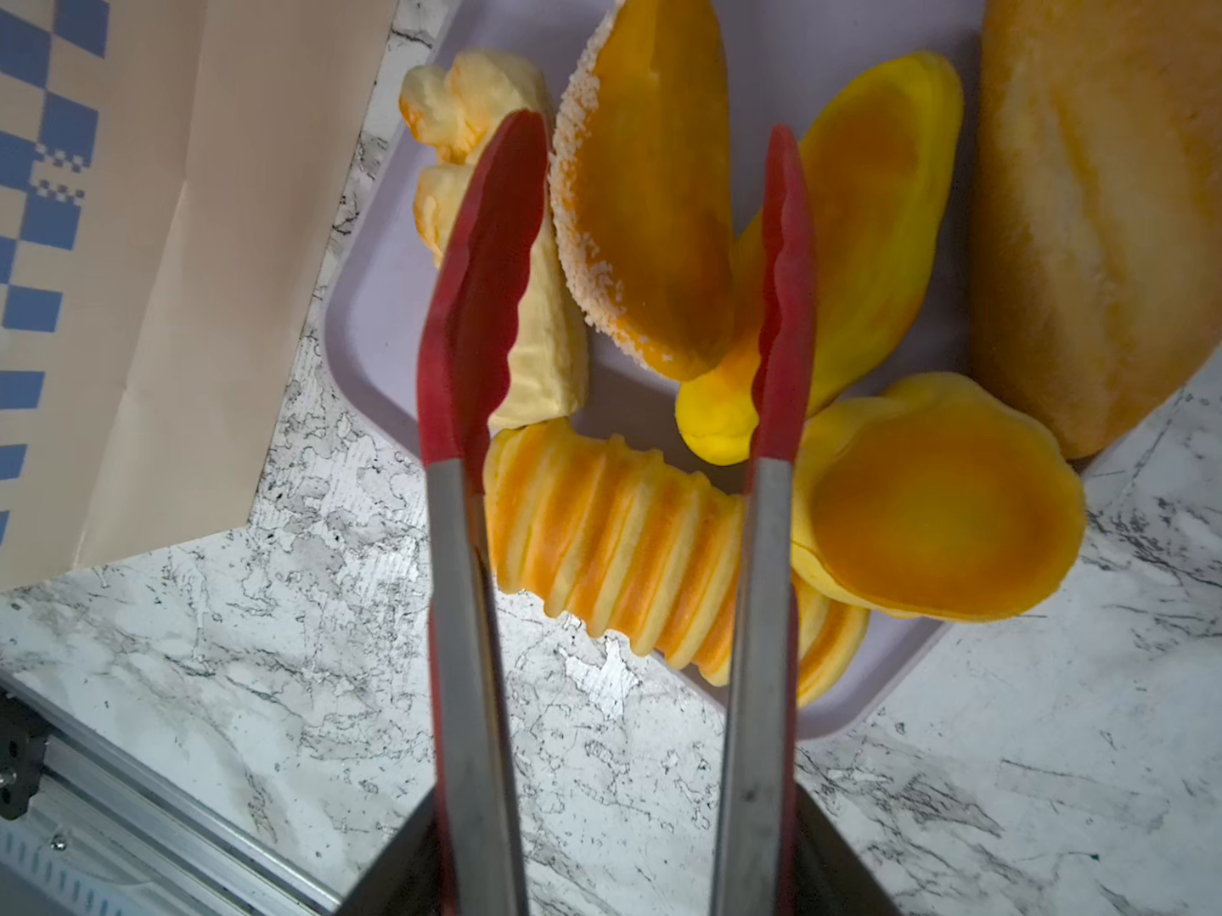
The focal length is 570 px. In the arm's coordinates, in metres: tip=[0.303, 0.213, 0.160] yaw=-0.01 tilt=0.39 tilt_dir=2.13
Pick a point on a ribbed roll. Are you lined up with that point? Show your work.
Ribbed roll: at (615, 546)
Where the gripper would land: (677, 608)
Error right in the image ≈ -0.021 m
Error up in the image ≈ 0.019 m
Image right, in the arm's axes = (cos(yaw), sin(yaw)) = (cos(-0.01), sin(-0.01)) = (1.000, -0.010)
Image up, in the arm's axes = (-sin(yaw), cos(yaw)) = (0.010, 1.000)
Move = error right × image right + error up × image up = -0.021 × (1.000, -0.010) + 0.019 × (0.010, 1.000) = (-0.021, 0.019) m
Goal = tip + move = (0.303, 0.213) + (-0.021, 0.019) = (0.282, 0.232) m
Length of the move = √((-0.021)² + 0.019²) = 0.028 m
Lined up (within 0.02 m)? 0.028 ≥ 0.02, so no
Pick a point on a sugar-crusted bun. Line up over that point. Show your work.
Sugar-crusted bun: at (649, 193)
Where the gripper would land: (677, 608)
Error right in the image ≈ -0.005 m
Error up in the image ≈ 0.114 m
Image right, in the arm's axes = (cos(yaw), sin(yaw)) = (cos(-0.01), sin(-0.01)) = (1.000, -0.010)
Image up, in the arm's axes = (-sin(yaw), cos(yaw)) = (0.010, 1.000)
Move = error right × image right + error up × image up = -0.005 × (1.000, -0.010) + 0.114 × (0.010, 1.000) = (-0.004, 0.114) m
Goal = tip + move = (0.303, 0.213) + (-0.004, 0.114) = (0.299, 0.327) m
Length of the move = √((-0.004)² + 0.114²) = 0.114 m
Lined up already (within 0.02 m)? 0.114 ≥ 0.02, so no
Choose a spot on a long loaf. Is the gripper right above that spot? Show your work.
Long loaf: at (1134, 221)
Where the gripper would land: (677, 608)
Error right in the image ≈ 0.117 m
Error up in the image ≈ 0.105 m
Image right, in the arm's axes = (cos(yaw), sin(yaw)) = (cos(-0.01), sin(-0.01)) = (1.000, -0.010)
Image up, in the arm's axes = (-sin(yaw), cos(yaw)) = (0.010, 1.000)
Move = error right × image right + error up × image up = 0.117 × (1.000, -0.010) + 0.105 × (0.010, 1.000) = (0.118, 0.104) m
Goal = tip + move = (0.303, 0.213) + (0.118, 0.104) = (0.421, 0.317) m
Length of the move = √(0.118² + 0.104²) = 0.157 m
Lined up (within 0.02 m)? 0.157 ≥ 0.02, so no
